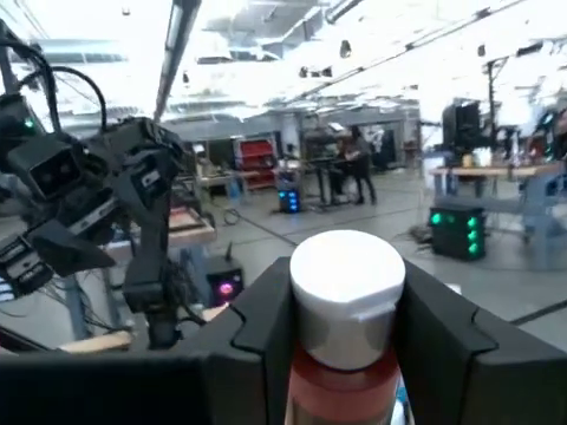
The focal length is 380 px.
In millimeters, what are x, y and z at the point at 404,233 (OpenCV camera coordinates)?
(1432, 243, 4442)

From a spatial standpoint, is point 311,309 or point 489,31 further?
point 489,31

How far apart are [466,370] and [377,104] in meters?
5.96

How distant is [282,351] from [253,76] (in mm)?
5862

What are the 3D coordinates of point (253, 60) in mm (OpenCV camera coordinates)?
(-423, -2179, 5519)

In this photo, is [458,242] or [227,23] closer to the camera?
[458,242]

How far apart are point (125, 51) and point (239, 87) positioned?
152.7cm

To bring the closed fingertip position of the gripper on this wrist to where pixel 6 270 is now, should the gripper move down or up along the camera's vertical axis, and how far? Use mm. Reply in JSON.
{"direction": "down", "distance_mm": 36}

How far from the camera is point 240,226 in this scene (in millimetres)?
5952

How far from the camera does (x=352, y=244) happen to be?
96 mm

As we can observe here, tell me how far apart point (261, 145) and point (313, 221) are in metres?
1.40

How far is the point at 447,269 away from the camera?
10.737ft

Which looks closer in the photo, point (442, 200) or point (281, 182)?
point (442, 200)

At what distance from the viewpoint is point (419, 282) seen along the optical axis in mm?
86

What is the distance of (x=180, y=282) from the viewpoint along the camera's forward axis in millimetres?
687

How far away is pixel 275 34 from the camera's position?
531.7 cm

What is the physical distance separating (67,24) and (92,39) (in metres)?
0.36

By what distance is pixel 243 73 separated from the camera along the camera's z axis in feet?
18.24

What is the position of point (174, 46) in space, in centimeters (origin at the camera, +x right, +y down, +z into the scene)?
(-117.4, -179.6, 420.4)

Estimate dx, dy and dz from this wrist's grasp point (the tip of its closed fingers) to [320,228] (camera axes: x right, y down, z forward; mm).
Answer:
(495, 197, 5090)

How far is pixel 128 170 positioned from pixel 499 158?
353.8cm

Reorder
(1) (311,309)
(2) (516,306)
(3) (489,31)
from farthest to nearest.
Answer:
(3) (489,31), (2) (516,306), (1) (311,309)

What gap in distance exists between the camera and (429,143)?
4379mm

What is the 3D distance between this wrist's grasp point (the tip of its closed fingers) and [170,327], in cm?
63.3

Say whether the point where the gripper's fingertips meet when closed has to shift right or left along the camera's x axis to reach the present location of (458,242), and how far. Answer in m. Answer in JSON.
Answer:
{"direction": "right", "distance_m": 1.616}

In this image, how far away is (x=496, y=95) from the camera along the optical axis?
3.42m

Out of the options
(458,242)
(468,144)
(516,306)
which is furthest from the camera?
(468,144)
